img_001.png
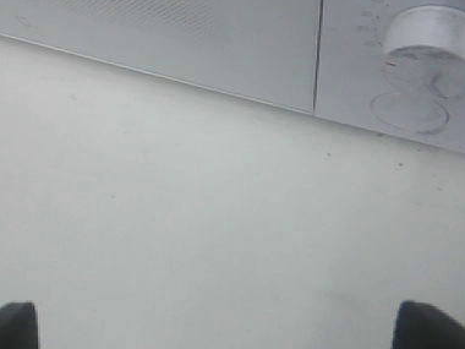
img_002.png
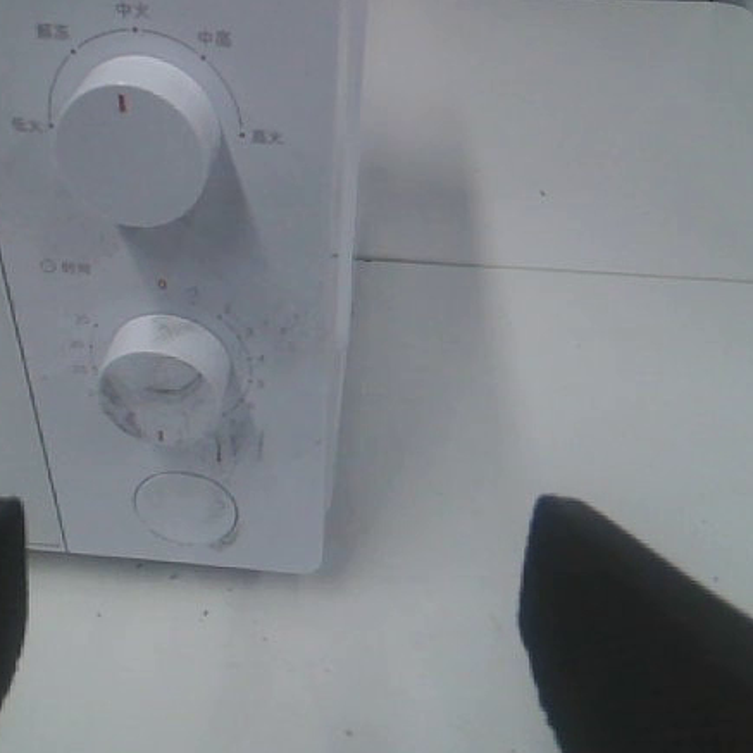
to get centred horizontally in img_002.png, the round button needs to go right.
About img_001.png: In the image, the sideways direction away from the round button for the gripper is left.
